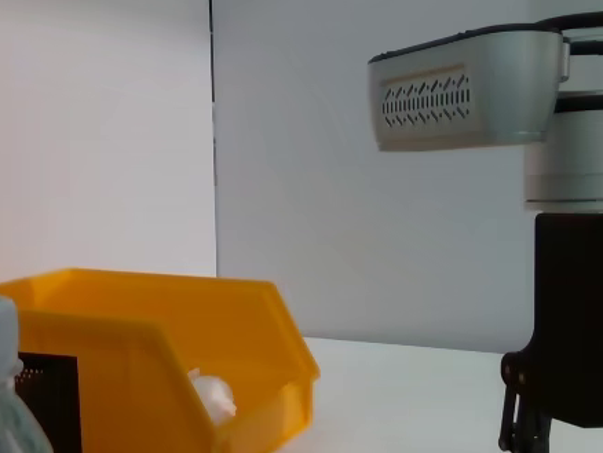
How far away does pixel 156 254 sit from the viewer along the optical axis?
0.814m

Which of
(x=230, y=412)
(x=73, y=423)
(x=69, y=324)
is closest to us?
(x=73, y=423)

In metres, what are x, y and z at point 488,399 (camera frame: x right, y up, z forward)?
(0.152, -0.142, 0.686)

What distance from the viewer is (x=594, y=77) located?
1.104ft

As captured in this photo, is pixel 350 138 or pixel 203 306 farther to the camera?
pixel 350 138

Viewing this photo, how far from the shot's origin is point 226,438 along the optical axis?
0.448m

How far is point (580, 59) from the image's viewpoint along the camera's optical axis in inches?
13.26

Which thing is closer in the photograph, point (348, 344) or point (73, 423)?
point (73, 423)

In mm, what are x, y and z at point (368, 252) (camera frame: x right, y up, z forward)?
(70, -28, 882)

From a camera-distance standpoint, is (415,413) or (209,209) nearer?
(415,413)

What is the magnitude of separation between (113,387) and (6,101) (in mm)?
260

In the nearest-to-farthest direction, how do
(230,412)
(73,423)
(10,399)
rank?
1. (10,399)
2. (73,423)
3. (230,412)

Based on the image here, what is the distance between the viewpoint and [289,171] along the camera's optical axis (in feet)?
2.959

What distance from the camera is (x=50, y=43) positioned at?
2.169 ft

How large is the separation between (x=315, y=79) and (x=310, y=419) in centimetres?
43.7

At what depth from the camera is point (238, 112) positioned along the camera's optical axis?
916mm

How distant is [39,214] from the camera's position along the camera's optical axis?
649 mm

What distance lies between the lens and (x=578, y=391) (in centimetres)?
35.4

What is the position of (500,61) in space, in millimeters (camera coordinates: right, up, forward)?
(74, 62, 323)

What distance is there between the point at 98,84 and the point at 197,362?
10.95 inches

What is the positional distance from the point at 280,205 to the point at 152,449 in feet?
1.557

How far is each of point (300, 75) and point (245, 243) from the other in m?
0.190

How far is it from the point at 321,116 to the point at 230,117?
0.104 meters
